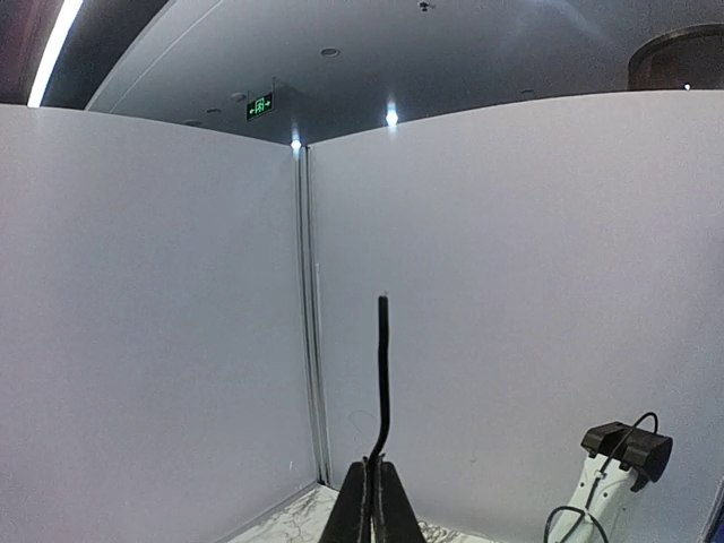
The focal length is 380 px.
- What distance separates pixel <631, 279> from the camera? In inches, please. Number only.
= 22.6
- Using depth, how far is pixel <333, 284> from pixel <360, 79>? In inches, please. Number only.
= 85.3
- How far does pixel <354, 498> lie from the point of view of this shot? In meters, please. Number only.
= 0.073
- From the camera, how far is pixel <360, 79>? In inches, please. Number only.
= 100.2
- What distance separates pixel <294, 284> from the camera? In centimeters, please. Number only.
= 96.9
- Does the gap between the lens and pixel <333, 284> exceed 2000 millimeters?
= no
